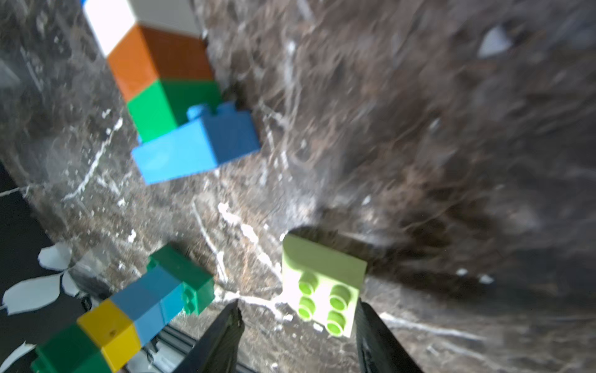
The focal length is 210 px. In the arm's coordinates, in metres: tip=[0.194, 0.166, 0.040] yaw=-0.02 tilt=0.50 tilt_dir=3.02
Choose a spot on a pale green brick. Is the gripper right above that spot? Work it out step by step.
Pale green brick: at (322, 269)
Where the gripper would land: (307, 291)
Error right in the picture ≈ 0.004 m
Error up in the picture ≈ 0.010 m
Picture right, in the arm's axes = (cos(yaw), sin(yaw)) = (cos(-0.02), sin(-0.02)) = (1.000, -0.020)
Picture up, in the arm's axes = (-sin(yaw), cos(yaw)) = (0.020, 1.000)
Move = error right × picture right + error up × picture up = 0.004 × (1.000, -0.020) + 0.010 × (0.020, 1.000) = (0.004, 0.010) m
Target = tip + move = (0.194, 0.166) + (0.004, 0.010) = (0.198, 0.176) m
Distance to move = √(0.004² + 0.010²) = 0.011 m
Lined up (within 0.02 m)? 0.011 < 0.02, so yes
